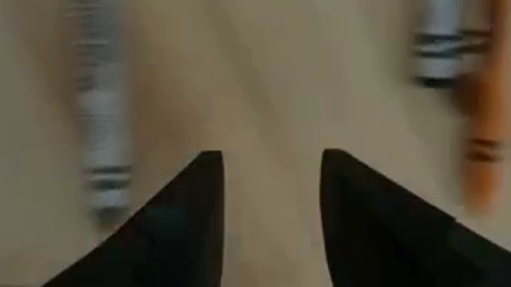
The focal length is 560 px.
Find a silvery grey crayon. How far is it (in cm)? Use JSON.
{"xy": [99, 47], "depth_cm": 14.3}
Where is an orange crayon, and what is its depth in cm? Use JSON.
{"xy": [498, 38], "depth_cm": 15.1}
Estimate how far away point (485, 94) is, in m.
0.154
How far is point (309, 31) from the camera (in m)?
0.150
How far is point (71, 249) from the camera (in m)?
0.151
